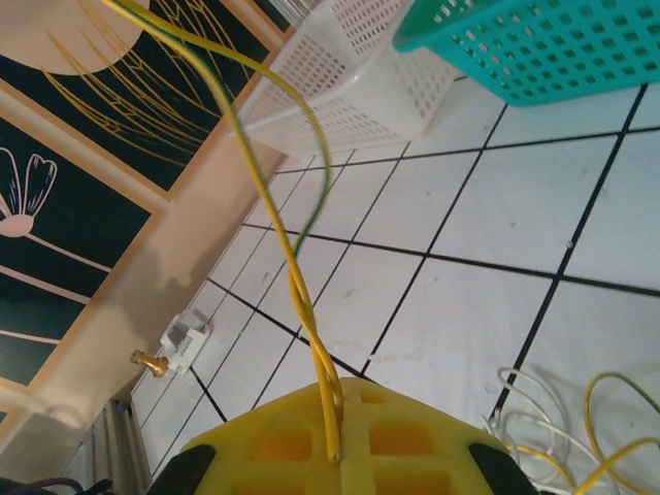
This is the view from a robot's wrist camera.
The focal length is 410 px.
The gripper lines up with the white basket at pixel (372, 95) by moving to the right.
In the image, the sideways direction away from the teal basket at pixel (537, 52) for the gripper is left.
